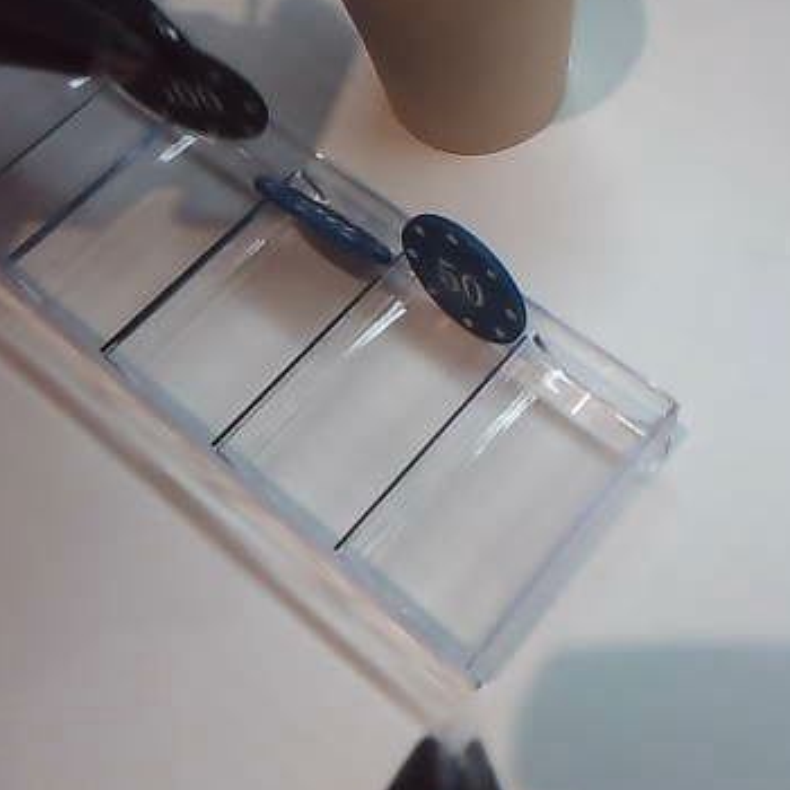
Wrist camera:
Robot, how far forward along the approach axis is the blue chip near (450, 260) from your fingertips, in cm? No need to be exact. Just the number.
=> 15
The blue chip near (450, 260): left or right of the hand?
=> left
